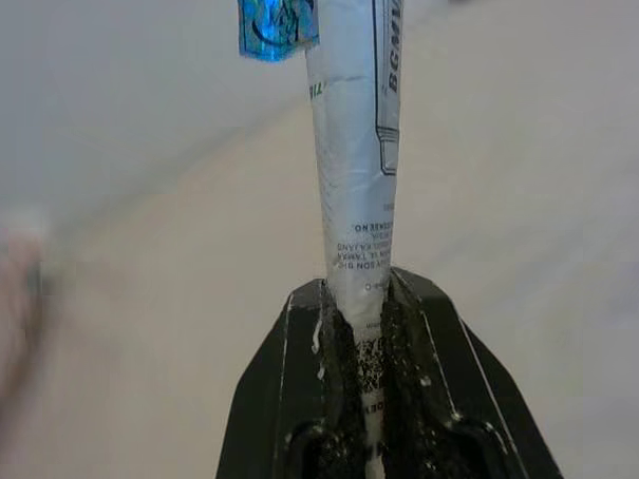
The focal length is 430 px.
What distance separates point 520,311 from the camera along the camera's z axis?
0.204 metres

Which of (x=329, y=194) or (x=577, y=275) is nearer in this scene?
(x=329, y=194)

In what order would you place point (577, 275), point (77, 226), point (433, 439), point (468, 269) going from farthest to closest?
point (77, 226)
point (468, 269)
point (577, 275)
point (433, 439)

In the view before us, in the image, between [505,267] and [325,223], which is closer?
[325,223]

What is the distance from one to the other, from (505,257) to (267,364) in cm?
20.2

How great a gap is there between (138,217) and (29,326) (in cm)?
40.7

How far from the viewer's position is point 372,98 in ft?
0.236

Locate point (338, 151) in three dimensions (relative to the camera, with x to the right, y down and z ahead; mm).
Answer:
(3, -15, 75)

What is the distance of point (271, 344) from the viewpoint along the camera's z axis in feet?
0.238

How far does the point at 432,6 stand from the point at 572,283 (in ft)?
2.589

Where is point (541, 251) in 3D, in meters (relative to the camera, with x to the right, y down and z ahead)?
(0.117, 0.007, 0.229)

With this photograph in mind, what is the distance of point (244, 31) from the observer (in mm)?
84

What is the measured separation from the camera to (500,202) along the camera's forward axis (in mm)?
283

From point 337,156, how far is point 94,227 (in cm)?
82.1

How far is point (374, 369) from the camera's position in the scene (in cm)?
7.9

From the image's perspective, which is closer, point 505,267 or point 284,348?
point 284,348

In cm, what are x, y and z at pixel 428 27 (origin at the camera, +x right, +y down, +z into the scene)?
(20.9, -40.7, 83.9)

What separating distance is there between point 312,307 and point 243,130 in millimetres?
758

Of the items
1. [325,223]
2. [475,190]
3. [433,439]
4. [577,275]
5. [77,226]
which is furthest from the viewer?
[77,226]

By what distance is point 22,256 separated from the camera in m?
0.445

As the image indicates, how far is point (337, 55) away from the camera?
0.231 ft

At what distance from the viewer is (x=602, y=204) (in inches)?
9.31
